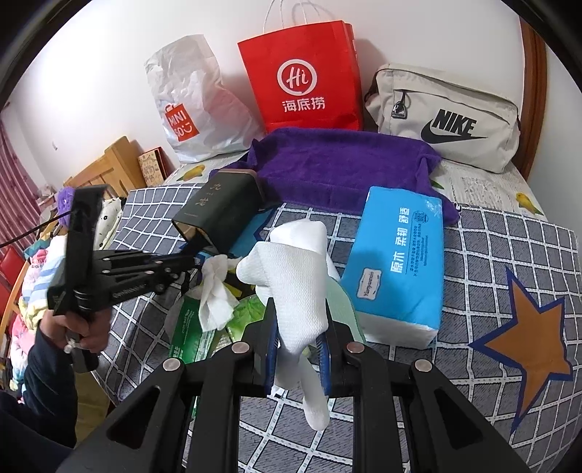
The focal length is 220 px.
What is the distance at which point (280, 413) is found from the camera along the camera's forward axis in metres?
0.160

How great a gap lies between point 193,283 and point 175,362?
220 millimetres

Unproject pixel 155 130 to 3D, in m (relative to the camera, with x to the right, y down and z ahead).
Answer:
(-0.570, -0.475, 0.686)

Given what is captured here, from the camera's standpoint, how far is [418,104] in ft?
1.032

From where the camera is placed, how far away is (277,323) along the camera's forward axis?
3.73 inches

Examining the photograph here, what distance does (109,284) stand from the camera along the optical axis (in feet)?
0.465

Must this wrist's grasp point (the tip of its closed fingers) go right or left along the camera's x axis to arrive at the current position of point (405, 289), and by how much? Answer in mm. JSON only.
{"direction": "right", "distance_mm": 82}

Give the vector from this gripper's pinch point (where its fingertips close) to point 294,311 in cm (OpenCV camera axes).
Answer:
(-0.2, -1.0, -3.7)

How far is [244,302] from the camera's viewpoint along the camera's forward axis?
0.203m

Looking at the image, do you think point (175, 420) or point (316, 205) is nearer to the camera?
point (175, 420)

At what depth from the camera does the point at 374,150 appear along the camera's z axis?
389 millimetres

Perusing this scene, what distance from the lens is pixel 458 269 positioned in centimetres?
20.7

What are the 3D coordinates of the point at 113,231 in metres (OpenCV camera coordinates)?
(-0.991, -0.087, 0.921)

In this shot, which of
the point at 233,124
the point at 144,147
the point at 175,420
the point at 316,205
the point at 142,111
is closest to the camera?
the point at 175,420

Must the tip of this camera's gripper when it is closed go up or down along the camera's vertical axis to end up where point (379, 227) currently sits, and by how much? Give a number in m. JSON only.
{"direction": "up", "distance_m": 0.055}

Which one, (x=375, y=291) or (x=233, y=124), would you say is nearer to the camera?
(x=375, y=291)

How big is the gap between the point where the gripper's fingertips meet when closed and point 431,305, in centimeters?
10.2

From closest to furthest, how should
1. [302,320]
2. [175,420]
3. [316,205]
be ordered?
[175,420] → [302,320] → [316,205]

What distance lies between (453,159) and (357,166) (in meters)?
0.210

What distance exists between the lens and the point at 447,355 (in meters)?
0.152

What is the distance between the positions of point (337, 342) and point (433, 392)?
1.71 inches

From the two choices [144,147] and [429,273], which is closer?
[429,273]

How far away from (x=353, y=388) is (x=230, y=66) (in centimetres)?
70.7

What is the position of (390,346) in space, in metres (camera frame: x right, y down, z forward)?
(0.087, 0.090, 0.179)

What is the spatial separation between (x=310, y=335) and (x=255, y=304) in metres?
0.120

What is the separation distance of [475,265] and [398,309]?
15.3cm

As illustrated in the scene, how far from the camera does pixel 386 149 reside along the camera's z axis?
0.377 m
